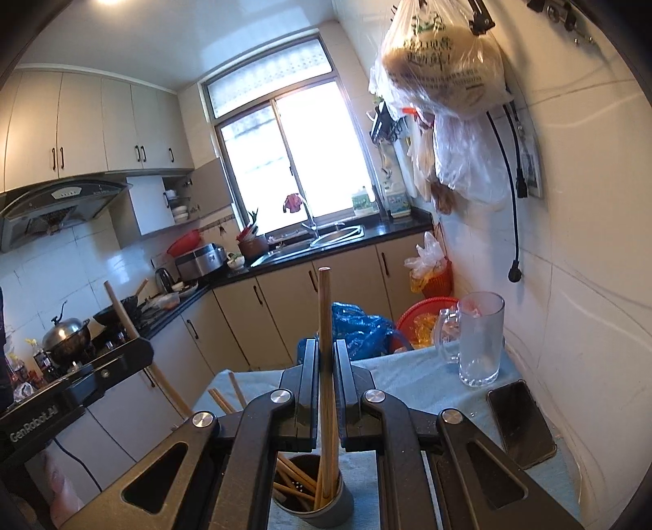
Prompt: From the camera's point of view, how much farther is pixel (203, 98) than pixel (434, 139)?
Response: Approximately 1.15 meters.

